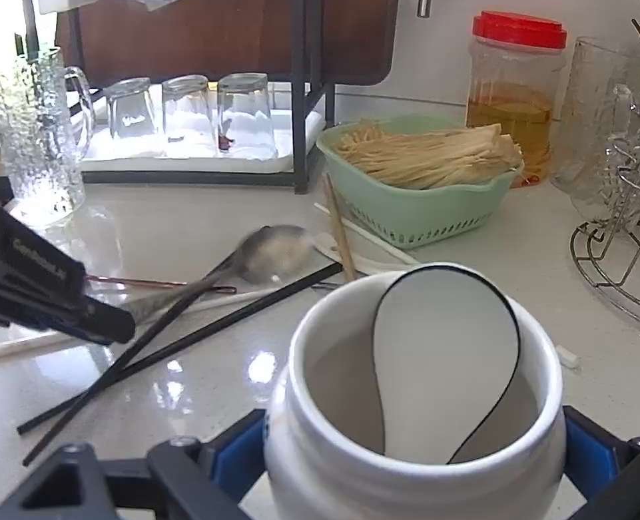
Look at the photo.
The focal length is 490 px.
Estimate how far from the lens the red-lidded jar near x=516, y=88 is. Tell me briefly. 42.3 cm from the camera.
Depth reading at the white ceramic jar near x=349, y=487? Tell me briefly. Depth: 8.5 cm.
In terms of distance to the camera, which is greater: the spot at x=80, y=226 or the spot at x=90, y=473? Answer in a sentence. The spot at x=80, y=226, it's more distant.
Camera-to-spot at x=8, y=459 range? Tell me briefly. 22.8 cm.
How far away from the viewer does the spot at x=454, y=494 sit? Answer in a sentence. I'd estimate 8.0 cm.
What's the distance to the spot at x=627, y=275 from the camera position? Answer in a sentence. I'd say 33.2 cm.
Estimate the distance between the camera and the spot at x=476, y=179. Answer in a sentence. It's 32.9 cm away.
Tell me the distance from the camera to the spot at x=97, y=248. Tell me briefly. Somewhere near 39.8 cm.
